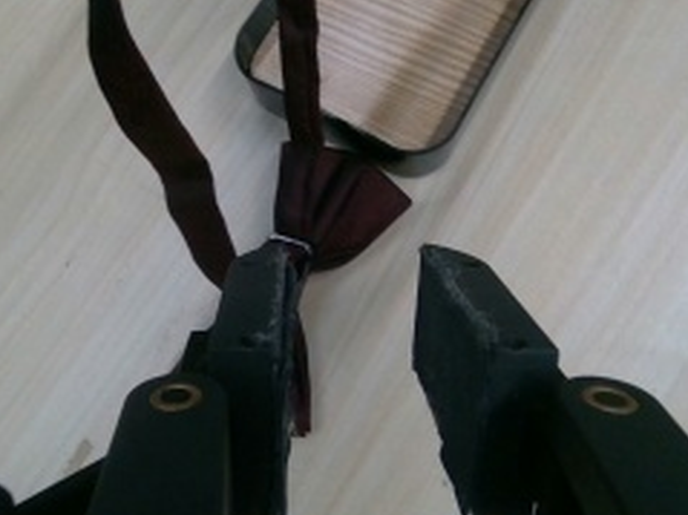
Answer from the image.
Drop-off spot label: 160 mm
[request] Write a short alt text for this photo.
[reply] A robot gripper reaches over a dark maroon bow tie lying beside a black-rimmed tray on a pale wood-grain surface.
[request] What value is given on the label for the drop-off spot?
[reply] The drop-off spot label gives 160 mm.
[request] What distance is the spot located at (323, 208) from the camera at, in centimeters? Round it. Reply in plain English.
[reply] 26 cm from the camera.
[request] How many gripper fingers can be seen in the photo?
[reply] Two gripper fingers can be seen.
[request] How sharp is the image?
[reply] Somewhat soft and slightly blurry.
